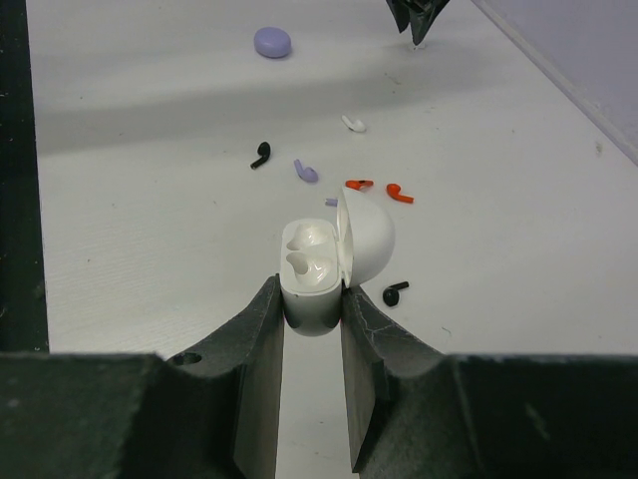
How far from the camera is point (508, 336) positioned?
1.154ft

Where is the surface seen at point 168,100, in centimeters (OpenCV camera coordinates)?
(-17.0, -15.9, 43.9)

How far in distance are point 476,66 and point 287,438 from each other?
22.58 inches

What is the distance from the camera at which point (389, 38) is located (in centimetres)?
58.8

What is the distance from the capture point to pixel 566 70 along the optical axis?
0.58 m

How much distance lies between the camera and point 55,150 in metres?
0.38

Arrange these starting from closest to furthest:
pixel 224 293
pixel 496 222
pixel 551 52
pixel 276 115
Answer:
pixel 224 293, pixel 496 222, pixel 276 115, pixel 551 52

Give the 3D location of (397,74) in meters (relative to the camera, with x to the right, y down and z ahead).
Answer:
(0.109, -0.232, 0.541)

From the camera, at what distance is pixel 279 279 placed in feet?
0.46

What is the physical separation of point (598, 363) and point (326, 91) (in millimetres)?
503

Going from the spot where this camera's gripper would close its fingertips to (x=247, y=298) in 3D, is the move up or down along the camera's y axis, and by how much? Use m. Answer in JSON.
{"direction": "down", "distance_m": 0.032}

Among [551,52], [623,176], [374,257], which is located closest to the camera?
[374,257]

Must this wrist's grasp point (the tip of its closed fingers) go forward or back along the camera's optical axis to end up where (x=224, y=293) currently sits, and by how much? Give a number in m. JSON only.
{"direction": "forward", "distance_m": 0.179}

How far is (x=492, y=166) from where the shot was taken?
473 millimetres

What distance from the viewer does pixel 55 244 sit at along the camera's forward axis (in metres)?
0.33

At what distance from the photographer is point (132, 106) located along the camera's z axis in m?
0.43

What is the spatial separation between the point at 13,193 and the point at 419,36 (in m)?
0.50

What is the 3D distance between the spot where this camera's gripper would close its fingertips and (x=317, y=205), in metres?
0.25

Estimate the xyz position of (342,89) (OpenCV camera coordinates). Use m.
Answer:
(0.030, -0.195, 0.501)

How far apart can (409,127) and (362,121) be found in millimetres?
60

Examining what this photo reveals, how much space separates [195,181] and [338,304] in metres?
0.29

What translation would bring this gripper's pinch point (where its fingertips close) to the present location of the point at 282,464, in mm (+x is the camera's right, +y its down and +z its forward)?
(-23, 138, 119)

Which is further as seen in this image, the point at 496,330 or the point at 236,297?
the point at 496,330

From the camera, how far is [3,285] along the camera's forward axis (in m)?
0.30

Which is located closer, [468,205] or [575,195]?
[468,205]

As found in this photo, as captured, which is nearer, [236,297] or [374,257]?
[374,257]

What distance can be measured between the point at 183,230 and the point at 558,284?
37.4cm
